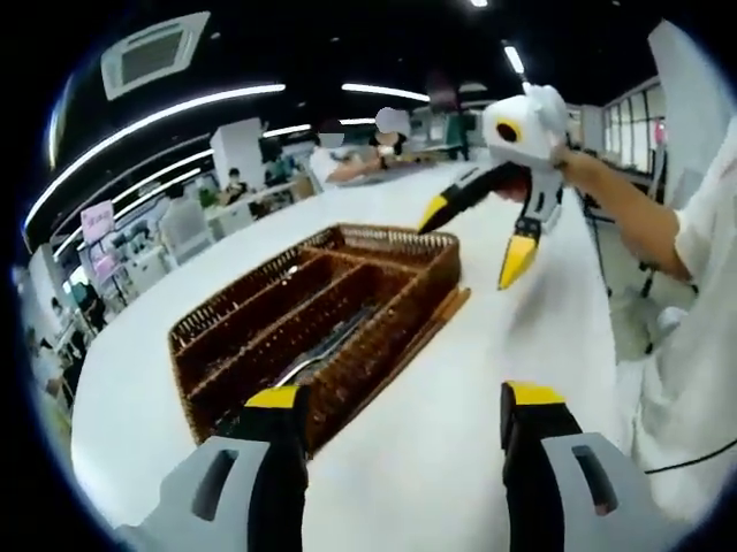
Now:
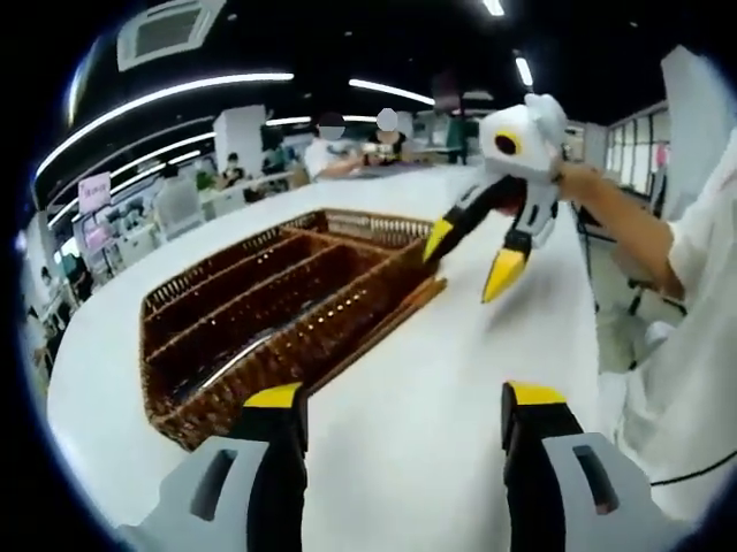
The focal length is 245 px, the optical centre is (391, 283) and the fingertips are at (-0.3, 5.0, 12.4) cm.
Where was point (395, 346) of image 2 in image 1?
[429, 359]
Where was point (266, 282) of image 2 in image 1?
[298, 309]
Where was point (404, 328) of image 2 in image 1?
[436, 341]
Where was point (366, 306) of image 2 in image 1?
[399, 323]
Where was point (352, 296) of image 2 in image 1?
[387, 318]
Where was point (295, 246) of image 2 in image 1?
[316, 266]
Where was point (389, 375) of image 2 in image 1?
[428, 387]
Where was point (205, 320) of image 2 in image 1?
[243, 352]
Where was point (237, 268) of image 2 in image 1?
[263, 295]
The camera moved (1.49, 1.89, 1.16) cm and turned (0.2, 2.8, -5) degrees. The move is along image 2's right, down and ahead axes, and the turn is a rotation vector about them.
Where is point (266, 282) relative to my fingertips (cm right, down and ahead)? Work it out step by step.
Same point in image 1: (298, 309)
Lens distortion: too large to triangulate
Depth: about 21.3 cm
Right of the camera: about -12.0 cm
Down from the camera: about -0.1 cm
From the fingertips = (right, down, depth) - fingertips = (-12.0, -0.1, 21.3) - (-0.3, 5.0, 12.4) = (-11.7, -5.1, 8.9) cm
Would the fingertips close on that exact spot? no
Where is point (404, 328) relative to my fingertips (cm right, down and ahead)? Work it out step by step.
Same point in image 1: (436, 341)
Lens distortion: small
Corrected for the turn = (436, 341) rotated by (-0.2, -2.8, 5) degrees = (419, 345)
Disparity in y = 345 - 328 = 17 px
Pixels from centre = 345 - 283 = 62 px
Depth = (focal length * move down - pixels from centre * move ahead) / disparity = (245 * 1.89 - 62 * 1.16) / 17 = (463.05 - 71.92) / 17 = 391.13 / 17 = 23.0 cm
Right of the camera = (x - centre x) * depth / focal length = (404 - 391) * 23.0 / 245 = 1.2 cm
Down from the camera = (y - centre y) * depth / focal length = (328 - 283) * 23.0 / 245 = 4.2 cm
From the fingertips = (right, down, depth) - fingertips = (1.2, 4.2, 23.0) - (-0.3, 5.0, 12.4) = (1.5, -0.8, 10.6) cm
Would the fingertips close on that exact spot? no
